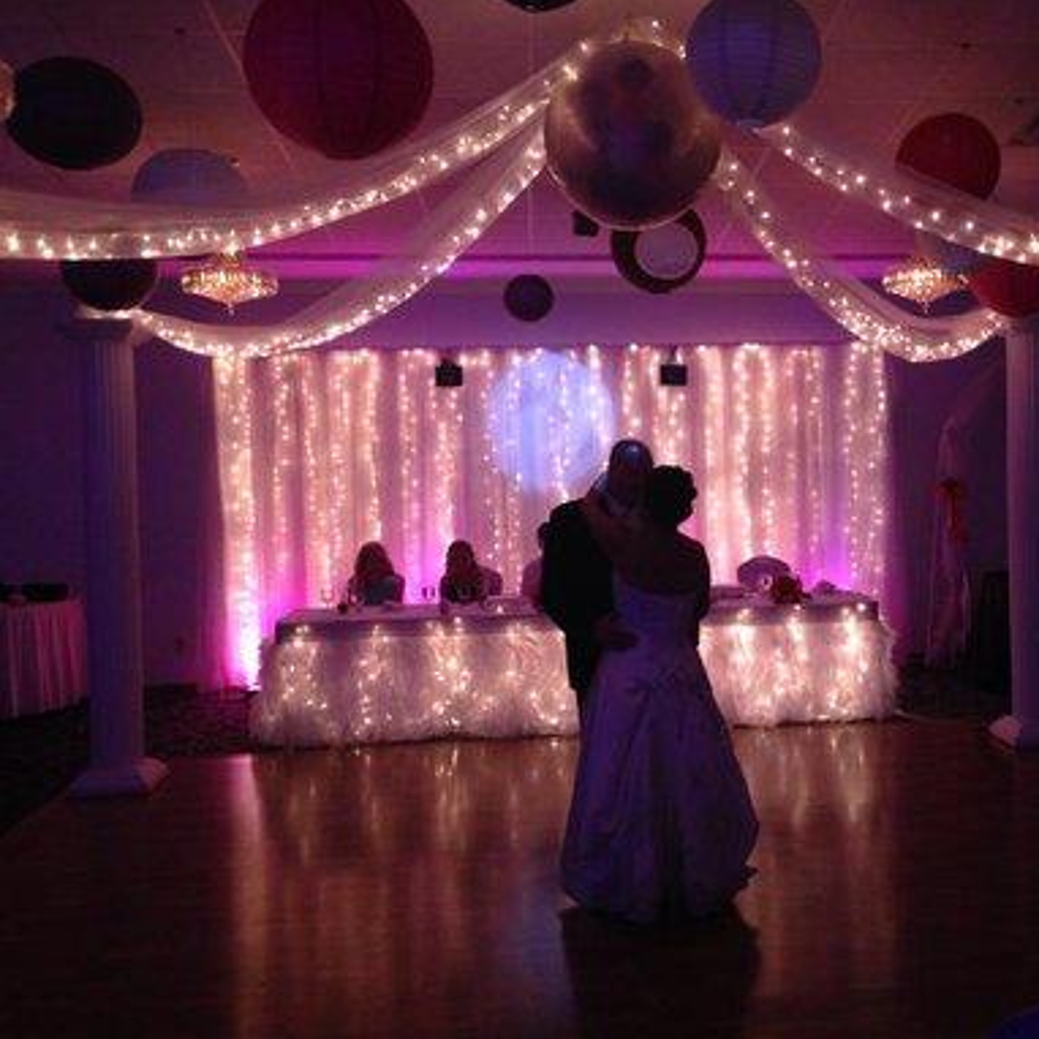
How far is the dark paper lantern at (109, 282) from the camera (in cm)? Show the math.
Edges: (61, 280), (158, 276)
True size ~ 40.6 cm
Size in pixels = sqrt((158 - 61)**2 + (280 - 276)**2) = 97 px
Focal length ~ 1160 px
Depth = focal length * true size / size in pixels = 1160 * 40.6 / 97 = 485.5 cm
